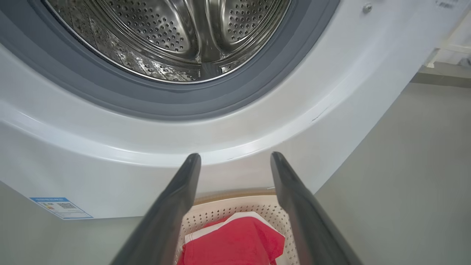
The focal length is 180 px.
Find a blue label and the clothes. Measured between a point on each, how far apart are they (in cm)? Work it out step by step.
Blue label: pixel (60, 207), depth ~ 34.1 cm
Clothes: pixel (235, 239), depth ~ 30.6 cm
Offset across the image ~ 35.2 cm
Depth offset = 34.1 - 30.6 = 3.5 cm
Total distance = sqrt(offset across the image**2 + depth offset**2) = sqrt(35.2**2 + 3.5**2) = 35.4 cm
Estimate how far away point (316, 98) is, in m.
0.241
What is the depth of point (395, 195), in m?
0.524
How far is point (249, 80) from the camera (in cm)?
21.8
